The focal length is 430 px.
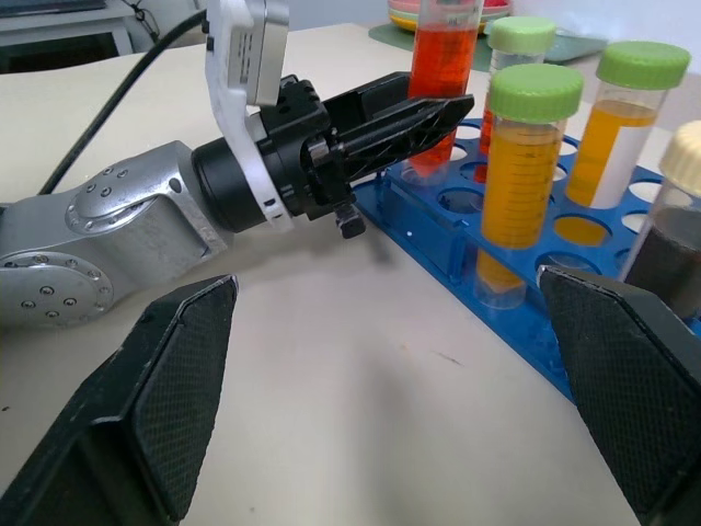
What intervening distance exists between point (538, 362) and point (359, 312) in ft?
0.296

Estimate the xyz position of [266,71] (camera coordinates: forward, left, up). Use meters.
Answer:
(0.181, 0.032, 0.080)

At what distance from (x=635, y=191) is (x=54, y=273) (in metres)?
0.317

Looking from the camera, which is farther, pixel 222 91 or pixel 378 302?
pixel 378 302

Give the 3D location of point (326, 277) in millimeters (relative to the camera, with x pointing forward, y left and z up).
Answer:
(258, 10, -9)

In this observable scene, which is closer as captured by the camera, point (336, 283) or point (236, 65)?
point (236, 65)

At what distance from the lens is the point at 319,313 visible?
23.4 cm

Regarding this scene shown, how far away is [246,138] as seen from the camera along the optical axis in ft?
0.635

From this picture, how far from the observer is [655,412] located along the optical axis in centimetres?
6.4

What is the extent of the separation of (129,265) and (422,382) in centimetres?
14.9

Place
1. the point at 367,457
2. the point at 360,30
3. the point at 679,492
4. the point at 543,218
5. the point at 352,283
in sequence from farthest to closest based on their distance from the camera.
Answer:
the point at 360,30
the point at 352,283
the point at 543,218
the point at 367,457
the point at 679,492

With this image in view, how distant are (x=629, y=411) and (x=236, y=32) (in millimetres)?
170

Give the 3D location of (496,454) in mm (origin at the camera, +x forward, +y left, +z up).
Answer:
(169, -60, -75)

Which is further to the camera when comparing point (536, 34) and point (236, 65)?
point (536, 34)

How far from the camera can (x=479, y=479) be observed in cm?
16.2

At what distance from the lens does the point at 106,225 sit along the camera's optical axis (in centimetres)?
19.4

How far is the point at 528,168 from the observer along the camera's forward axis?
0.183 meters

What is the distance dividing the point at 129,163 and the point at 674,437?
22.2 centimetres

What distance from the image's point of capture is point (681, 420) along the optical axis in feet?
0.199

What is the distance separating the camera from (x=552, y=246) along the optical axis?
208 mm

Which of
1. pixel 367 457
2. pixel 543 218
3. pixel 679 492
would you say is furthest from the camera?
pixel 543 218

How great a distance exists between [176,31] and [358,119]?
0.357ft

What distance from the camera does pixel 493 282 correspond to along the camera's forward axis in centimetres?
21.7
